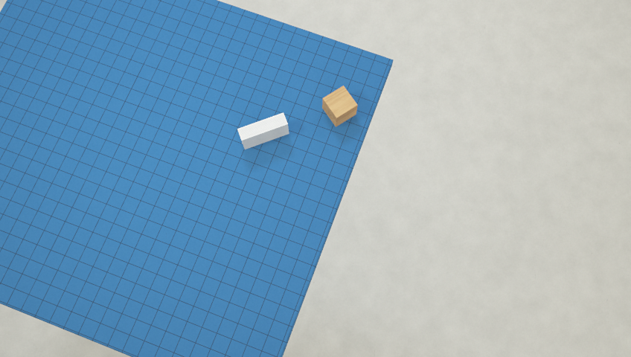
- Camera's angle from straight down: 16°
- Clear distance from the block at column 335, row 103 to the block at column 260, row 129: 7 cm
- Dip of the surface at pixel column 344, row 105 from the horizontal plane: 0°
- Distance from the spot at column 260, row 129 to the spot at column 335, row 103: 13 cm
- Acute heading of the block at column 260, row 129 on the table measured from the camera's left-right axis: 21°
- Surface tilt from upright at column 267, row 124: 90°
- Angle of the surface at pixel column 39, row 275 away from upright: 90°
